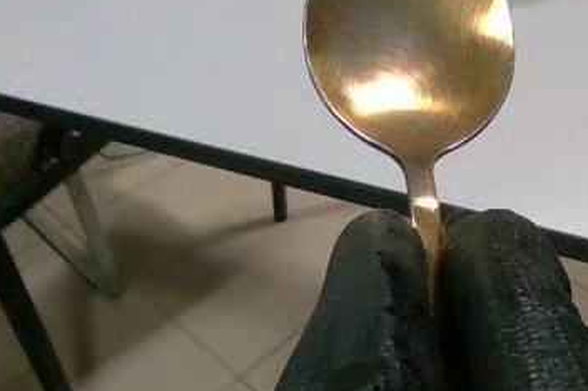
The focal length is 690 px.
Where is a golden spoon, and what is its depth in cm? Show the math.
Position in the image: (410, 29)
Edges: (345, 126), (514, 42)
Apparent size = sqrt((514 - 345)**2 + (126 - 42)**2) = 189 px
Real size ~ 3.6 cm
Distance = focal length * real size / apparent size = 690 * 3.6 / 189 = 13.1 cm
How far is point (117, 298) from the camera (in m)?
1.06
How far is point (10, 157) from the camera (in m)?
0.80
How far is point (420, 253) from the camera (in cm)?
8.6
